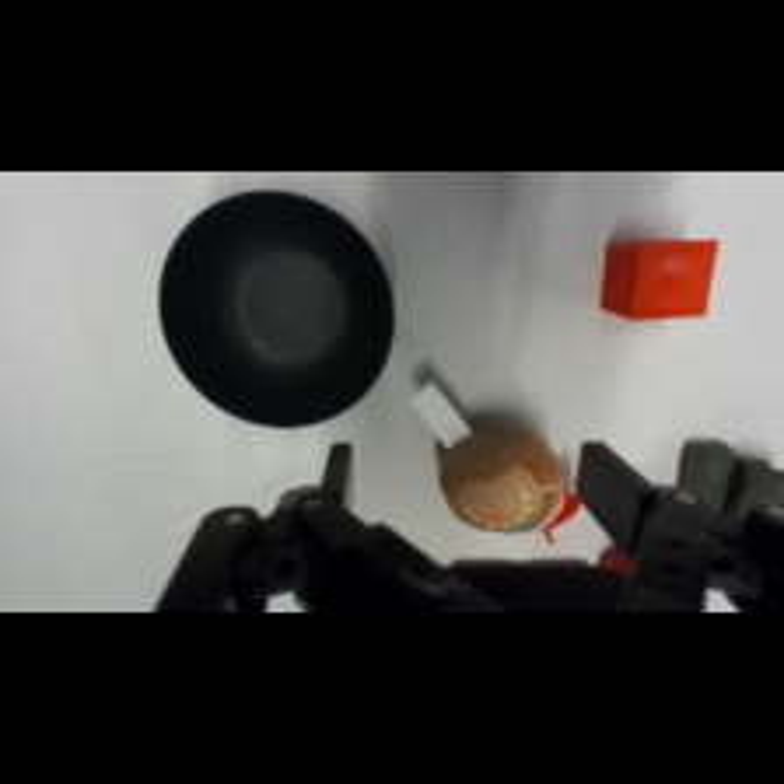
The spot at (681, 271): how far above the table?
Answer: 5.0 cm
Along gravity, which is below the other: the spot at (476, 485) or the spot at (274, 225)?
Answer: The spot at (274, 225)
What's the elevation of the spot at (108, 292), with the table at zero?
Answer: 0.0 cm
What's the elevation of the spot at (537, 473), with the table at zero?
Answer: 7.3 cm
